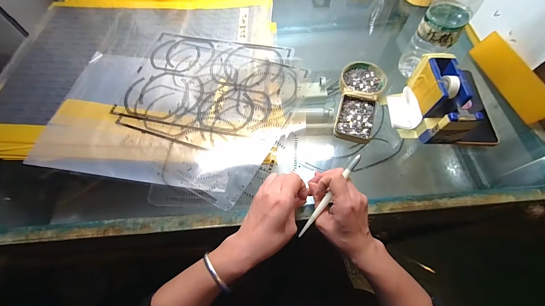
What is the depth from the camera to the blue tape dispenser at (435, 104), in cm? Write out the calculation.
Edge pixels: (440, 53), (440, 143)
Real span parallel to the image plane ≈ 14.6 cm
Span in the image = 143 - 53 = 90 px
Focal length ≈ 240 px
Distance from the camera = focal length * real span / span in the image = 240 * 14.6 / 90 = 38.9 cm
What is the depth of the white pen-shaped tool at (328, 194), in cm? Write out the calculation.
Edge pixels: (360, 154), (298, 237)
Real span parallel to the image plane ≈ 14.2 cm
Span in the image = sqrt((360 - 298)^2 + (237 - 154)^2) = 104 px
Distance from the camera = focal length * real span / span in the image = 240 * 14.2 / 104 = 32.8 cm
